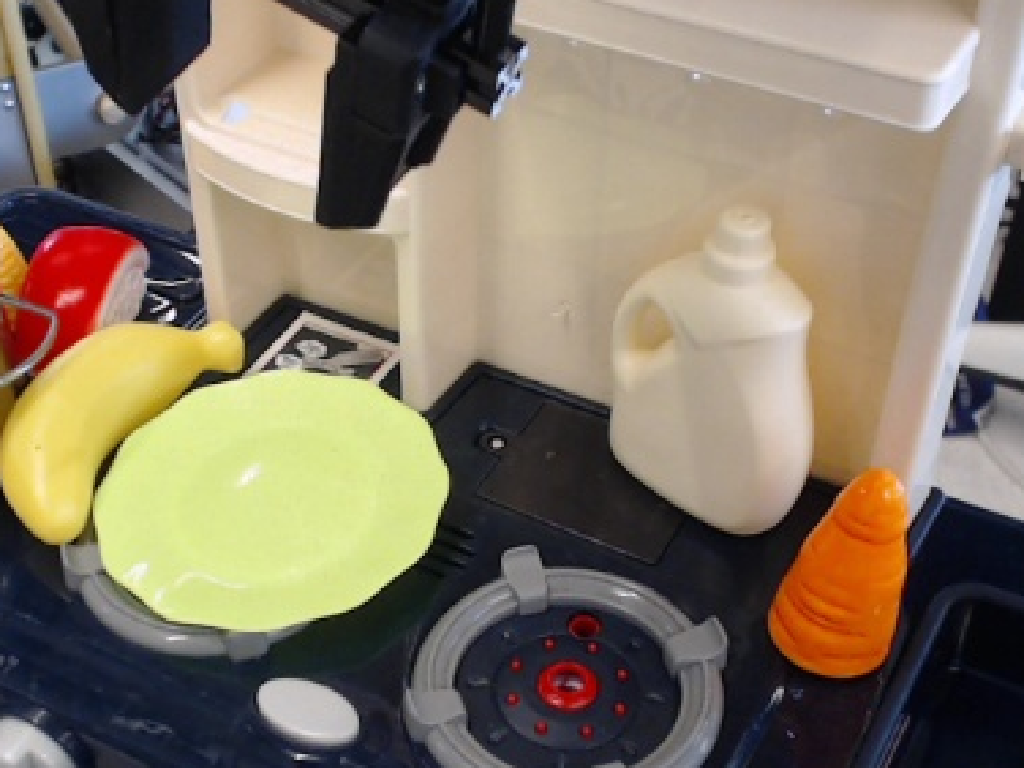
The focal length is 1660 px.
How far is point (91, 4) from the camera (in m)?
0.297
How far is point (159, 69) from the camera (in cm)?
32.2
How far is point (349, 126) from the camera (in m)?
0.282
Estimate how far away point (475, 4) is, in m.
0.277
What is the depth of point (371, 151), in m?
0.284
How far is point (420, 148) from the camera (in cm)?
31.2
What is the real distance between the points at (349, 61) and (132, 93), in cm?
6.6
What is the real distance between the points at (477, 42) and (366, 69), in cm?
1.9
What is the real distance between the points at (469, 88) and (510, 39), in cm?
1.0
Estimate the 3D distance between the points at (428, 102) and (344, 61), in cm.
1.7
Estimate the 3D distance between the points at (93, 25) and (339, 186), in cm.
5.5
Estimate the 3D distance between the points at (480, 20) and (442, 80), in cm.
1.4
